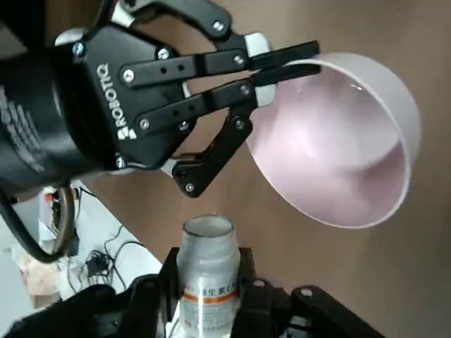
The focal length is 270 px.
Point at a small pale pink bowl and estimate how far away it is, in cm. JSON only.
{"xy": [337, 141], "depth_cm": 20.5}
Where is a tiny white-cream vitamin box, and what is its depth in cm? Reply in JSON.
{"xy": [207, 263], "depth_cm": 12.5}
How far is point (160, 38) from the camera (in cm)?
55.6
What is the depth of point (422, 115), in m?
0.28
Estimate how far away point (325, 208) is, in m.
0.20
